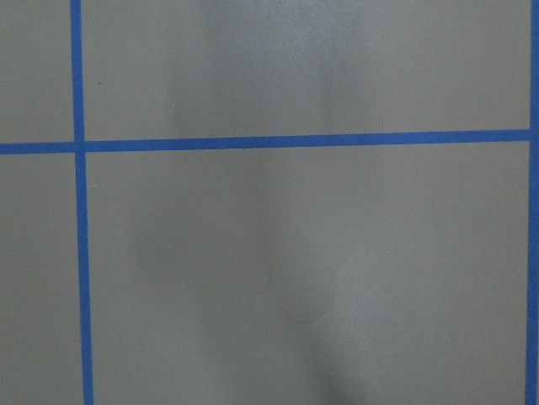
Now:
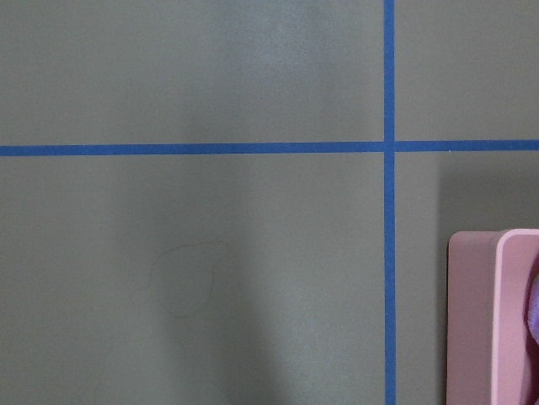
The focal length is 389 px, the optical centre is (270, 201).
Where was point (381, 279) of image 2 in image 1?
[524, 281]
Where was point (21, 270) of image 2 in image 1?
[130, 273]
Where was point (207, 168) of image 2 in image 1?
[329, 161]
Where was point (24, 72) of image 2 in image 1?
[126, 59]
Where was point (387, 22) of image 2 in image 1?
out of view
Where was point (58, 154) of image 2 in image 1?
[166, 149]
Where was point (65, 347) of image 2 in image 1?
[179, 352]
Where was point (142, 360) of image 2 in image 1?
[261, 367]
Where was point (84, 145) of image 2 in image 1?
[194, 138]
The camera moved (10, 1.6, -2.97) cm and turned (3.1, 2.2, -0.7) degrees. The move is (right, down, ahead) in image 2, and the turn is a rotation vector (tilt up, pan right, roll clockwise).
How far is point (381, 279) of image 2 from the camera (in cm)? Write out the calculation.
Match in image 1: (524, 281)
Lens distortion: small
With the camera's turn undone = (524, 281) rotated by (-3.1, -2.2, 0.7) degrees = (505, 304)
Shift in x = 505 - 381 = 124 px
Pixels from centre = 505 - 270 = 235 px
Depth = (focal length · move right - pixels from centre · move ahead) / shift = (389 · 10 - 235 · (-2.97)) / 124 = (3890 - (-697.95)) / 124 = 4587.95 / 124 = 37.0 cm
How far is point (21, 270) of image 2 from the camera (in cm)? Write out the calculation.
Match in image 1: (130, 273)
Lens distortion: small
With the camera's turn undone = (130, 273) rotated by (-3.1, -2.2, 0.7) degrees = (110, 294)
Shift in x = 110 - 21 = 89 px
Pixels from centre = 110 - 270 = -160 px
Depth = (focal length · move right - pixels from centre · move ahead) / shift = (389 · 10 - (-160) · (-2.97)) / 89 = (3890 - 475.2) / 89 = 3414.8 / 89 = 38.4 cm
